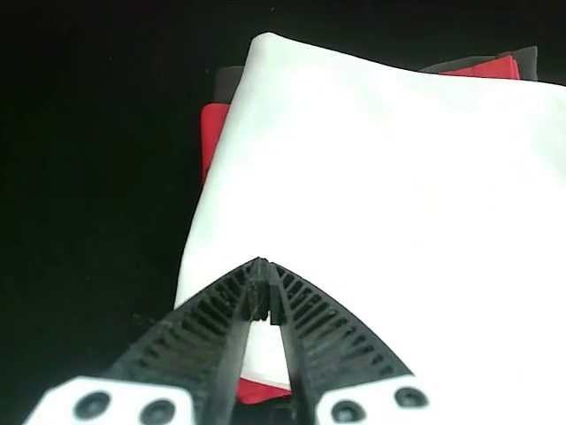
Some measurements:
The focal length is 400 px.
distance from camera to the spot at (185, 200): 244 millimetres
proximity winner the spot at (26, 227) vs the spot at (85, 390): The spot at (85, 390)
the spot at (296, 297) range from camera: 113 millimetres
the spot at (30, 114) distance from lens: 243 millimetres
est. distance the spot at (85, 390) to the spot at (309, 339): 48 millimetres
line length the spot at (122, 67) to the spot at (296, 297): 210 millimetres
